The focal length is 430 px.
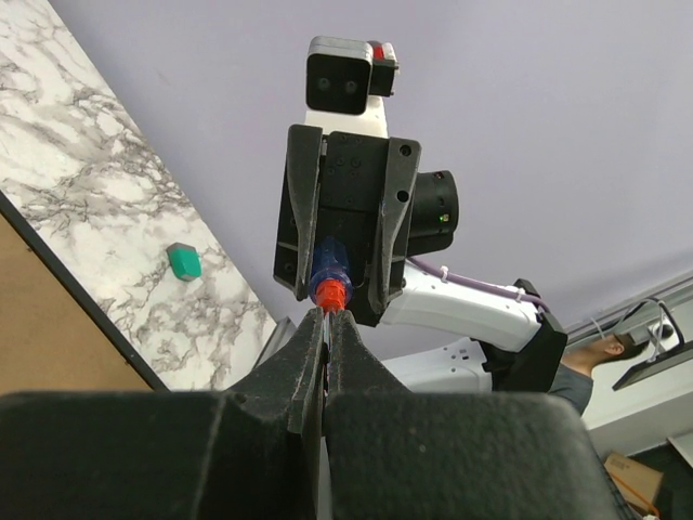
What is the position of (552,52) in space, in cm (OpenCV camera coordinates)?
(31.3, -32.9, 65.0)

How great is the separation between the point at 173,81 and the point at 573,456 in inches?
32.63

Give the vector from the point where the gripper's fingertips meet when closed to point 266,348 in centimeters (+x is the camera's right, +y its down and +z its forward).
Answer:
(-13.9, 12.7, 59.6)

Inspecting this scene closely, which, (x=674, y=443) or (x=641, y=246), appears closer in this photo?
(x=641, y=246)

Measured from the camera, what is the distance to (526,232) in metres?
0.753

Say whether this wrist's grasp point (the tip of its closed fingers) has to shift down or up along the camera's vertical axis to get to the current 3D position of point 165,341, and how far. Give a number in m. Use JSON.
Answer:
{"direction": "down", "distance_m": 0.078}

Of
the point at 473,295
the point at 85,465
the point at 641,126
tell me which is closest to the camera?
the point at 85,465

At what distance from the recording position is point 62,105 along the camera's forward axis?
1.892 feet

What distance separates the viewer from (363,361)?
0.319ft

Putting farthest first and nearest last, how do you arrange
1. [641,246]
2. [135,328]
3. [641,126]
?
1. [641,246]
2. [641,126]
3. [135,328]

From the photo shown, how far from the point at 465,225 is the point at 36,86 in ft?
2.201

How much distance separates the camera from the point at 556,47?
64.6cm

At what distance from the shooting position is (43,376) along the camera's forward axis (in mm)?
368

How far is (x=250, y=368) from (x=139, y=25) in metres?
0.596

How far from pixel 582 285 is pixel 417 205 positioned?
1.867ft

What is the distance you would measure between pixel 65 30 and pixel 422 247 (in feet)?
2.274

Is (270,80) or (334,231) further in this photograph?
(270,80)

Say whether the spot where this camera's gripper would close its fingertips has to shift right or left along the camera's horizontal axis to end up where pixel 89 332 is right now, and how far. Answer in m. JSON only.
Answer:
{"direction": "left", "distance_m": 0.259}

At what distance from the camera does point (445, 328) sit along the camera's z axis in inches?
17.71

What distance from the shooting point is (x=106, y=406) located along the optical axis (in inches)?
1.34

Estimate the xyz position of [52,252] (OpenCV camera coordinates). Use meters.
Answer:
(-0.307, -0.013, 0.434)

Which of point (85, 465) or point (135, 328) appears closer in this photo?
point (85, 465)

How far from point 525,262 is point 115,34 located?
814 mm

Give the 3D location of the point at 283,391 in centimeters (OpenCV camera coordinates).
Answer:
(-1.3, 2.4, 8.0)

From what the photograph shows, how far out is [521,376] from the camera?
0.475 m

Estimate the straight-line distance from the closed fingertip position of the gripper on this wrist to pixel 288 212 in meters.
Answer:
0.138

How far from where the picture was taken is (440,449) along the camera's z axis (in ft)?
0.104
